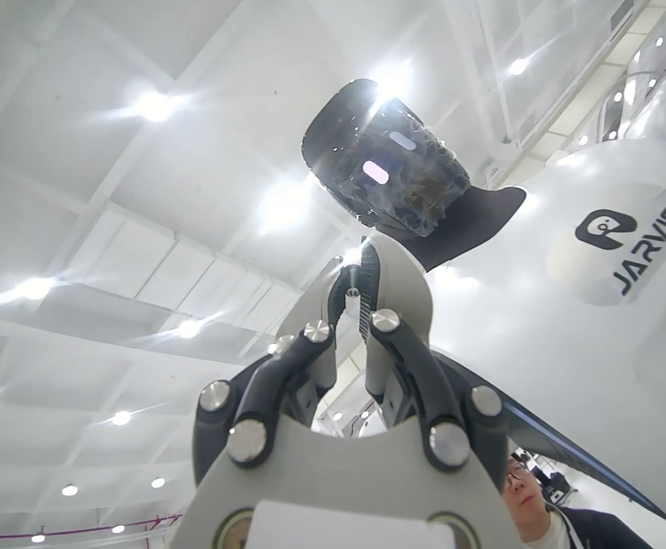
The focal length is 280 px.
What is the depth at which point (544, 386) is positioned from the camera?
183mm

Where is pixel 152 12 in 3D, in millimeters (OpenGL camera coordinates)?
(-1743, 2499, -2340)

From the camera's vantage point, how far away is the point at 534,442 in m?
0.22

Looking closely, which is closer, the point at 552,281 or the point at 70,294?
the point at 552,281

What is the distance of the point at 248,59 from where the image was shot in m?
2.66

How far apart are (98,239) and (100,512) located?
6.03 metres

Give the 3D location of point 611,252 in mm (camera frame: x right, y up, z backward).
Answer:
(187, 14, -167)

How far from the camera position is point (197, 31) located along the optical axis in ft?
8.27

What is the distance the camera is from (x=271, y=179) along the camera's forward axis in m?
3.48

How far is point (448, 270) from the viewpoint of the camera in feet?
0.96

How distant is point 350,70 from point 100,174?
317.5cm

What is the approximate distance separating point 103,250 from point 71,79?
1.93 meters

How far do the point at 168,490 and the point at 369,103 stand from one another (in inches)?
346.53

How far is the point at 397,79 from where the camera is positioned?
3.25m

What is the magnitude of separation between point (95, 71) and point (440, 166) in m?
3.85

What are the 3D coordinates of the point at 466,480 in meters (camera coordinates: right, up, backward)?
(0.027, -0.041, -0.054)

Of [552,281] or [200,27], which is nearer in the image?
[552,281]

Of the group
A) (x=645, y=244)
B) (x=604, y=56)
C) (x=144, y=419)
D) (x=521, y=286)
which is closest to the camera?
(x=645, y=244)

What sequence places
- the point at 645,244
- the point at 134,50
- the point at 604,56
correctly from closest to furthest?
1. the point at 645,244
2. the point at 134,50
3. the point at 604,56

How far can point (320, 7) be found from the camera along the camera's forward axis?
2.53 metres

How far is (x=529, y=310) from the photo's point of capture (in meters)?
0.20

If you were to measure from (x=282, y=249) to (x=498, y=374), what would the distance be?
4.02m

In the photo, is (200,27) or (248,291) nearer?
(200,27)
